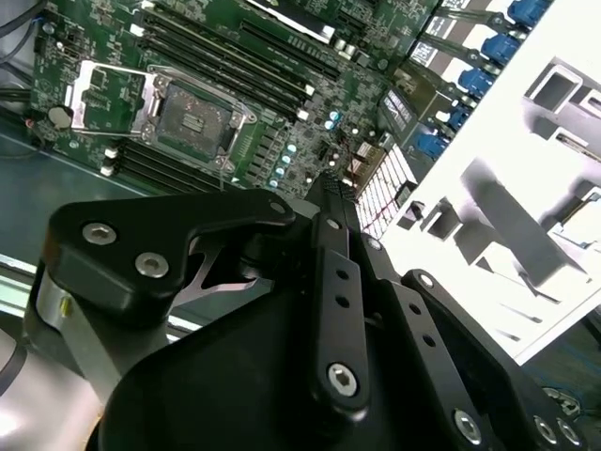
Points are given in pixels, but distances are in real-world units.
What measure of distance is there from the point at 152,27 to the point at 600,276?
556 mm

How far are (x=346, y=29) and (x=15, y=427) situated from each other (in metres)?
0.491

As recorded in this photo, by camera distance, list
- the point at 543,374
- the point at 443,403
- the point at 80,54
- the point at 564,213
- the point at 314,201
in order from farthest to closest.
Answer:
the point at 543,374, the point at 564,213, the point at 80,54, the point at 314,201, the point at 443,403

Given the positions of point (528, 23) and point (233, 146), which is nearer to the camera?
point (528, 23)

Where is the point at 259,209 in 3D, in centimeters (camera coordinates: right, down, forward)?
(-1.1, -0.4, 10.9)

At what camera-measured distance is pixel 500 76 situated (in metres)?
0.175

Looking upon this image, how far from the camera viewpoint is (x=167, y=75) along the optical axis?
1.054 feet

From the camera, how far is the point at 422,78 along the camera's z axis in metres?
0.253

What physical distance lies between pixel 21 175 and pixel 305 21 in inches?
10.96

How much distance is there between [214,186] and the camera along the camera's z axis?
0.378 meters

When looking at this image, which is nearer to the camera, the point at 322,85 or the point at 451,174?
the point at 451,174

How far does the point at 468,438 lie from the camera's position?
0.062 meters

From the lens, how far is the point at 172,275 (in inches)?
2.90

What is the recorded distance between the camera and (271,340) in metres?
0.074

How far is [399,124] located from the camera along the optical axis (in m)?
0.260

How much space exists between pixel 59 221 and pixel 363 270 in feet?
0.260

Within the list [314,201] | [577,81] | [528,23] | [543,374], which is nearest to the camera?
[314,201]

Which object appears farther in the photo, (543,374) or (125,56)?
(543,374)

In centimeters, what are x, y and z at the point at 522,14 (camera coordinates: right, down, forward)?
(11.5, -10.8, 19.0)

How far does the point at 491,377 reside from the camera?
0.294 feet

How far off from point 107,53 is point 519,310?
54.8 cm

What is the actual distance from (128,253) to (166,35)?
29.1 centimetres

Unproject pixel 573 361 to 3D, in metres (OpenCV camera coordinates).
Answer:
(1.309, 0.656, 1.756)
